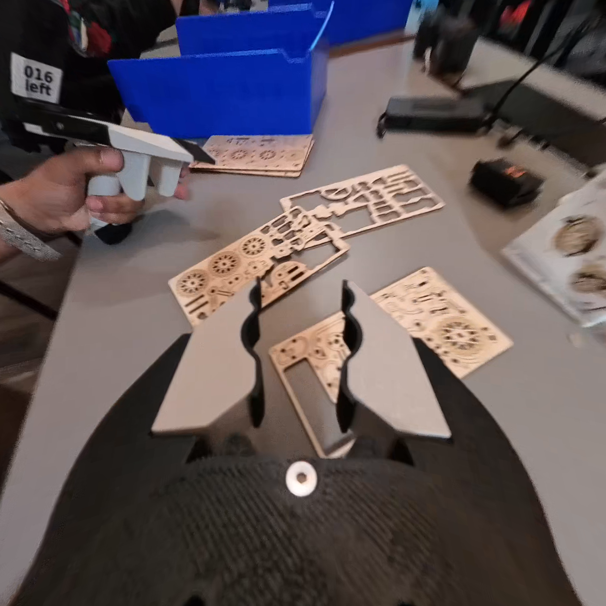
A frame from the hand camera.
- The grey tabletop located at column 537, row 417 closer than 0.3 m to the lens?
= Yes.
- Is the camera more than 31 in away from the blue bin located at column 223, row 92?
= No.
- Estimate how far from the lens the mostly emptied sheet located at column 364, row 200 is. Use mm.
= 299
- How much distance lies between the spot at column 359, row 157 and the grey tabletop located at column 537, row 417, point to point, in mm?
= 338
